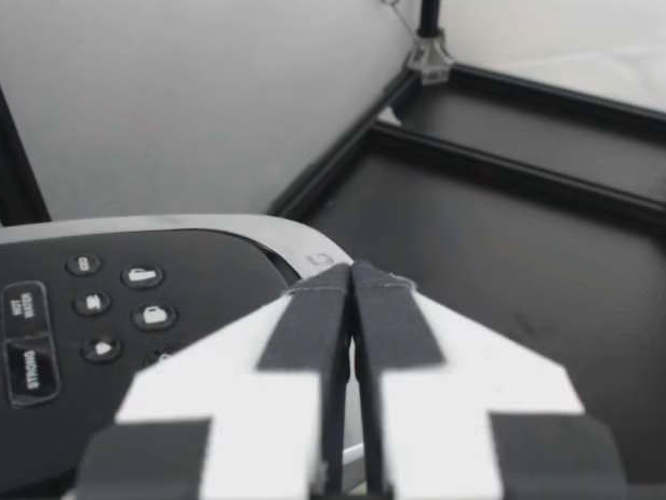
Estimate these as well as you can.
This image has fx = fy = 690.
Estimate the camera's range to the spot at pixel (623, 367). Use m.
Seen from the camera, the spot at pixel (623, 367) lies at a depth of 0.499 metres.
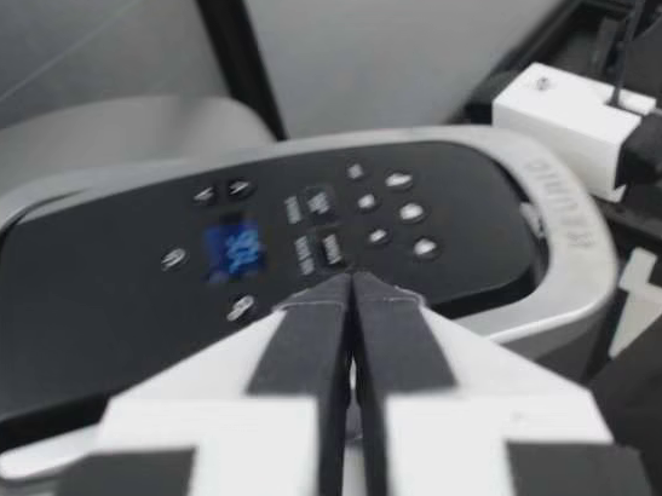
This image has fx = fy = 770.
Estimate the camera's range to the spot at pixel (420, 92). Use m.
Seen from the camera, the spot at pixel (420, 92) lies at a depth of 0.620 metres.
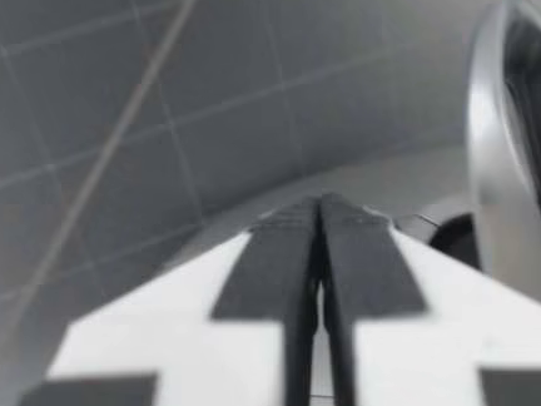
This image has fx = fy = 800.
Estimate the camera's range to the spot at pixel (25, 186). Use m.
Seen from the camera, the spot at pixel (25, 186) lies at a depth of 0.294 metres.
